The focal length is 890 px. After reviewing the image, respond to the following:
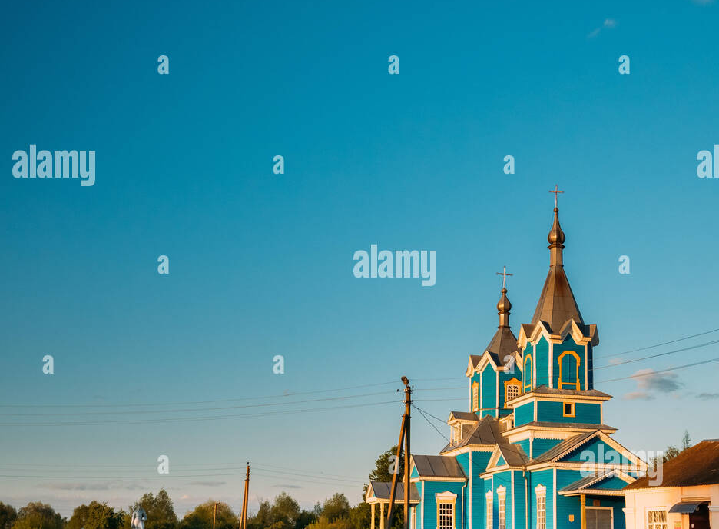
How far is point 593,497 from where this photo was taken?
40.5 metres

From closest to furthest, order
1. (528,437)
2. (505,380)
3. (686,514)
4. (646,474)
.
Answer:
(686,514) → (646,474) → (528,437) → (505,380)

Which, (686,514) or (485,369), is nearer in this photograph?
(686,514)

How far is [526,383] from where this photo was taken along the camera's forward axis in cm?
4702

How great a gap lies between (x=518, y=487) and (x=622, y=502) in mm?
5326

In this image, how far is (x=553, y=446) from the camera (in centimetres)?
4440

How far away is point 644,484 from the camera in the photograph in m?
33.6

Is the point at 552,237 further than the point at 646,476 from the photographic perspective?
Yes

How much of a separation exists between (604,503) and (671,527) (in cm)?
917

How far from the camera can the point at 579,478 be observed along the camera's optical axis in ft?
136

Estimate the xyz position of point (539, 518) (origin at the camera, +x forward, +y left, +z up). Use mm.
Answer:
(42094, -8644, -12187)

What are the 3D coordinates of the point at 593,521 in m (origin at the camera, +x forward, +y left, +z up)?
(40.24, -10.76, -11.82)

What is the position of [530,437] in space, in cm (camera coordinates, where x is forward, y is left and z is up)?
(4452, -864, -876)

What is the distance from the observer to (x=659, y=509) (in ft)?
107

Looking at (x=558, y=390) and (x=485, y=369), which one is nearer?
(x=558, y=390)

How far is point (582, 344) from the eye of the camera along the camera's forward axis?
4613cm

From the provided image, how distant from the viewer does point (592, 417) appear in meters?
45.5

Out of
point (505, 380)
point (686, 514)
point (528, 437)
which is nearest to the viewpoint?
point (686, 514)

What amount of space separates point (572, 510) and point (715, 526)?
39.7ft

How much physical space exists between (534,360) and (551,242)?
23.2ft

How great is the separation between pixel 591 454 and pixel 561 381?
16.2ft

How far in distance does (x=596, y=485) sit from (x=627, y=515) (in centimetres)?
497

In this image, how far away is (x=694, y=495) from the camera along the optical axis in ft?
99.8
